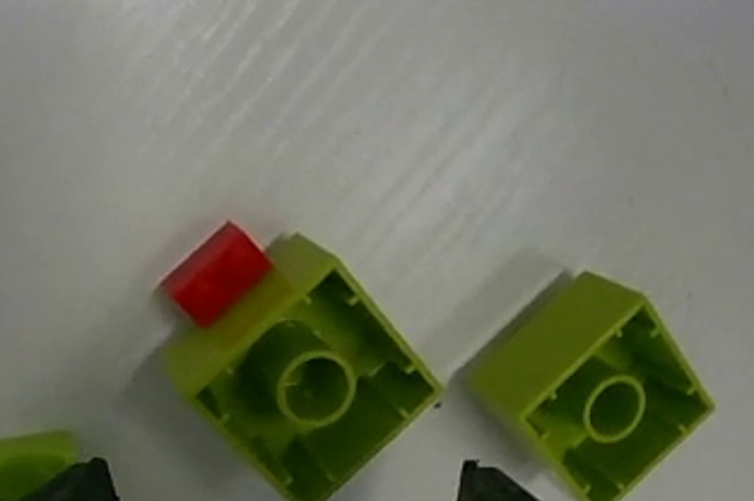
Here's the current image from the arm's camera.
Question: Would cropping away the left half of the photo leave the tiny red plastic lego brick seen at column 215, row 275 in it?
(1) no
(2) yes
Answer: (1) no

Question: Which thirds line could the tiny red plastic lego brick seen at column 215, row 275 reach without crossing the centre of the frame: left or right?
(1) left
(2) right
Answer: (1) left

